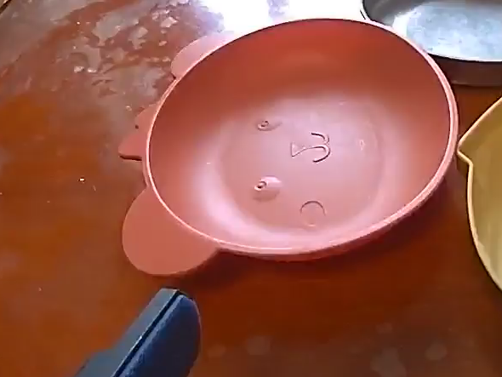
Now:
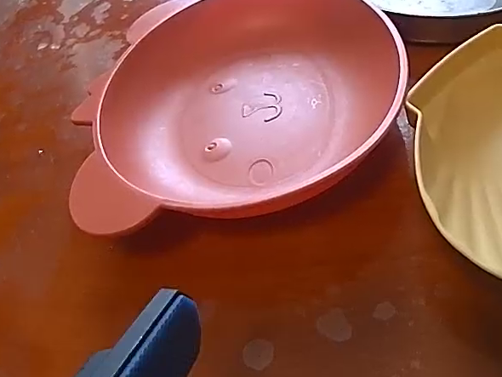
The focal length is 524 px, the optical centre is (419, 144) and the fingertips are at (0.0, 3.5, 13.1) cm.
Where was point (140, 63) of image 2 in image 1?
[186, 96]
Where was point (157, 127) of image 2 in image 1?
[204, 162]
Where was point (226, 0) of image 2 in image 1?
[272, 35]
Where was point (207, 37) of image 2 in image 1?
[252, 71]
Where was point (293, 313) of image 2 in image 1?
[348, 353]
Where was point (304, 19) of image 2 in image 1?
[350, 58]
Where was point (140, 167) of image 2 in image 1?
[191, 204]
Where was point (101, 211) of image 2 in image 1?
[157, 251]
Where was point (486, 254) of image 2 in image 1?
out of view
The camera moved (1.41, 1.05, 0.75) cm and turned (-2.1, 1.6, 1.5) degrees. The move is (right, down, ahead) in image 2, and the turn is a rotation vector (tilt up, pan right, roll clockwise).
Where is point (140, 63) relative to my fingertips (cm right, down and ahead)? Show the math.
Match in image 1: (186, 96)
Lens distortion: too large to triangulate
Depth by eye ≈ 22.2 cm
Right of the camera ≈ -13.3 cm
Down from the camera ≈ -3.9 cm
Offset = (right, down, depth) - fingertips = (-13.3, -3.9, 22.2) - (0.0, 3.5, 13.1) = (-13.3, -7.4, 9.1) cm
Between the fingers? no
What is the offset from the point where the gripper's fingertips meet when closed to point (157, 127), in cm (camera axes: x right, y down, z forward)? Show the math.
Match in image 1: (204, 162)
Lens distortion: too large to triangulate
Depth by eye ≈ 21.0 cm
Right of the camera ≈ -11.6 cm
Down from the camera ≈ -0.8 cm
Offset = (right, down, depth) - fingertips = (-11.6, -0.8, 21.0) - (0.0, 3.5, 13.1) = (-11.6, -4.3, 7.9) cm
Between the fingers? no
